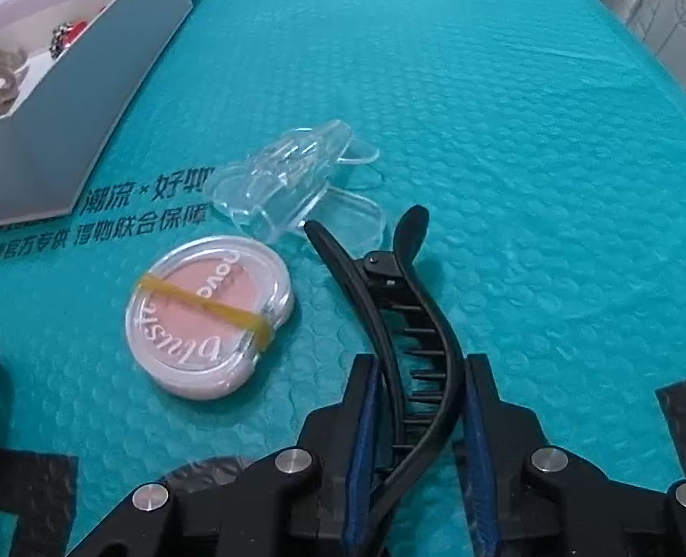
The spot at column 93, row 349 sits 15.1 centimetres from the camera.
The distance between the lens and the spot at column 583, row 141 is 17.0 centimetres.
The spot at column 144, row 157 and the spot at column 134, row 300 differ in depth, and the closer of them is the spot at column 134, row 300.
